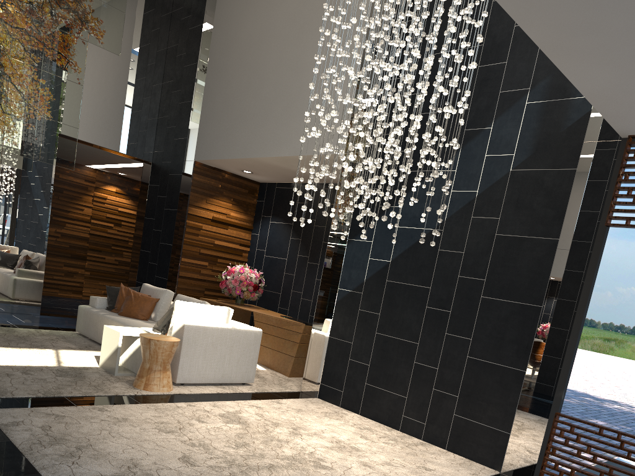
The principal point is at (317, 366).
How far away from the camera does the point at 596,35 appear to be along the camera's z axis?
269 centimetres

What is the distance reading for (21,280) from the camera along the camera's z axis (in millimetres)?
8223

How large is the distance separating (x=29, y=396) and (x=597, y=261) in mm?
4612

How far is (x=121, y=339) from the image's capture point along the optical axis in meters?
5.48

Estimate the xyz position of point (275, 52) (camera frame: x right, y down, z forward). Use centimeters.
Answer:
(-55, -407, 694)

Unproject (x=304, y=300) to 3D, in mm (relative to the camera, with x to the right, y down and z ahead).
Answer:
(-198, -1020, 8326)

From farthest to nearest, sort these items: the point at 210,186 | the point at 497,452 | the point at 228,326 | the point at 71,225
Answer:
the point at 71,225
the point at 210,186
the point at 228,326
the point at 497,452

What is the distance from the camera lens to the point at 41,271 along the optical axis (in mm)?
8386

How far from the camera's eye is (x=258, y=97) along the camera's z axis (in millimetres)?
7155

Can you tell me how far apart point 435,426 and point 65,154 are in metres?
6.22

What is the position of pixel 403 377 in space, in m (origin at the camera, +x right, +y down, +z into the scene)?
(0.87, 0.11, 5.43)

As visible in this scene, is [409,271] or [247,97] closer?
[409,271]

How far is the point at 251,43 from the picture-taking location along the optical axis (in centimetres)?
730

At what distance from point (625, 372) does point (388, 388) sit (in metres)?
2.21

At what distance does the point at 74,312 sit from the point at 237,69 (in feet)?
16.5

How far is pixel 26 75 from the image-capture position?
6.86 meters

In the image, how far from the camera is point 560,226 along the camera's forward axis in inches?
172

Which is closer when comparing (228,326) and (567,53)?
(567,53)

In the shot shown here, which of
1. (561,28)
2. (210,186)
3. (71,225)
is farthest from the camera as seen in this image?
(71,225)

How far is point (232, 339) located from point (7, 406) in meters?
2.42

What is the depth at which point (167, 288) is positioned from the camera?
874 cm

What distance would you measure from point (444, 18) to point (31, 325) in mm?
6414

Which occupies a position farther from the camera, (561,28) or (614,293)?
(614,293)
